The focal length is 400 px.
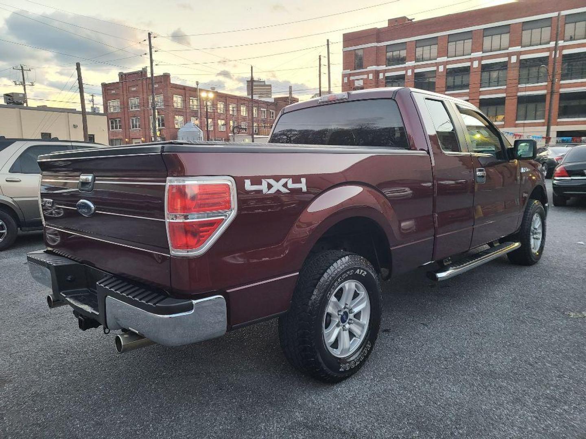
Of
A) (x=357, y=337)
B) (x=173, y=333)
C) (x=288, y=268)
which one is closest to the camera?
(x=173, y=333)

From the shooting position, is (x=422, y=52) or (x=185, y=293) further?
(x=422, y=52)

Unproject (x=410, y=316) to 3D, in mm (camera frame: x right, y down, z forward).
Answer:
(1096, 910, 3742)

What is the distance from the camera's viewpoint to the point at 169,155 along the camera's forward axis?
73.9 inches

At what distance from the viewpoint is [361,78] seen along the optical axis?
54.0 m

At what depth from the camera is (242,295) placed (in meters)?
2.11

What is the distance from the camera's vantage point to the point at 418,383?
103 inches

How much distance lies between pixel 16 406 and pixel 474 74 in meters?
53.1

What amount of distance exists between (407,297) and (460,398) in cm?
184

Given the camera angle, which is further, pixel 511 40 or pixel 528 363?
pixel 511 40

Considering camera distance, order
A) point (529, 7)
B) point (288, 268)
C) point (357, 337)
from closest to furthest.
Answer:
point (288, 268) < point (357, 337) < point (529, 7)

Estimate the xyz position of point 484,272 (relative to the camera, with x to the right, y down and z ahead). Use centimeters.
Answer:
(241, 68, 506)

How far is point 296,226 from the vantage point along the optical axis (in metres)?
2.30

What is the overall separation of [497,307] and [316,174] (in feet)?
8.65

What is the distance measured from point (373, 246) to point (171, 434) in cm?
186

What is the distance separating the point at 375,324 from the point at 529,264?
348cm

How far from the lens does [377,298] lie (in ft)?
9.30

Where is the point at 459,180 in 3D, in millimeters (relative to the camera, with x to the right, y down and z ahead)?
(1502, -354, 3613)

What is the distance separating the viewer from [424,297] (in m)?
4.26

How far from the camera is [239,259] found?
6.75ft

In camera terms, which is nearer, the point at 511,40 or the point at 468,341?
the point at 468,341

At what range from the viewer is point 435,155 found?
337 centimetres

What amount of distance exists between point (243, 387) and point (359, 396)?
743 mm
